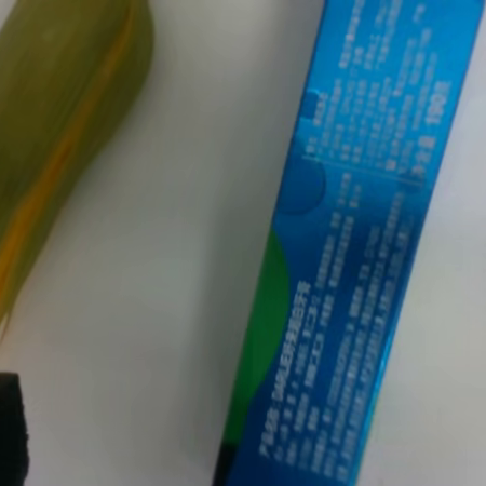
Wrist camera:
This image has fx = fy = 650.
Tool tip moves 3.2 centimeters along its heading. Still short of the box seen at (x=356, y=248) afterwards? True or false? true
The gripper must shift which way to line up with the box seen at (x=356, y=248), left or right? From what I can see, right.
